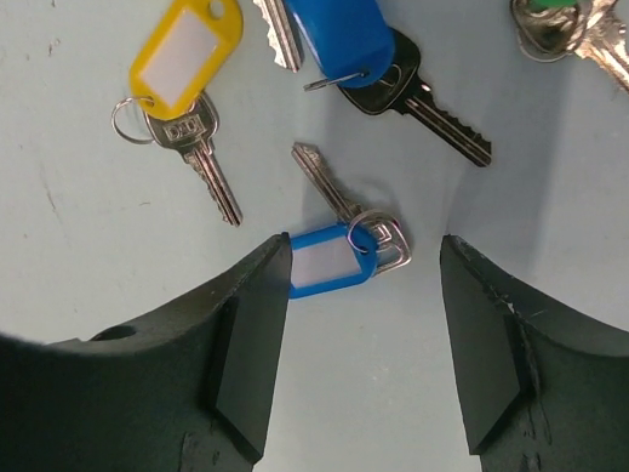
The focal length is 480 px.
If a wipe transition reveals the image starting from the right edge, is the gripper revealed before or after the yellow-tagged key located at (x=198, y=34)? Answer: before
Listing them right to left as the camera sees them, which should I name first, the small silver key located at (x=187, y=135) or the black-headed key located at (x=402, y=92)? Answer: the black-headed key
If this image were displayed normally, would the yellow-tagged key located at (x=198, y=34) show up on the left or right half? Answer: left
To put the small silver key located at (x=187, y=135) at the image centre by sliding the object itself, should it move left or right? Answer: right
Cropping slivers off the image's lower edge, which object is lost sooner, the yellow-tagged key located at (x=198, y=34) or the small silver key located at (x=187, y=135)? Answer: the small silver key
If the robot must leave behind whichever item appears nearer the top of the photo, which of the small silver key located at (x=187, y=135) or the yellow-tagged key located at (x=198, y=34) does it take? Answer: the small silver key
